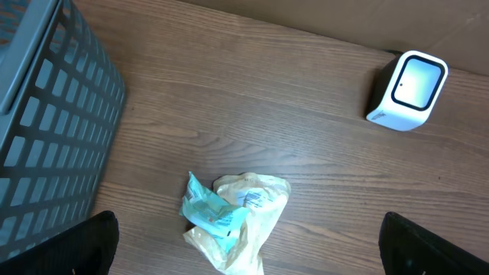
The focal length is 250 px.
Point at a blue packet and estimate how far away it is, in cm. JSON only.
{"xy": [219, 217], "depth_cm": 37.1}
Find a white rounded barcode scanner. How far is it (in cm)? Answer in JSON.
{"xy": [411, 79], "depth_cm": 42.3}
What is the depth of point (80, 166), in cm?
33.9
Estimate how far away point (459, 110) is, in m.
0.507
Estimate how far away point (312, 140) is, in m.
0.474
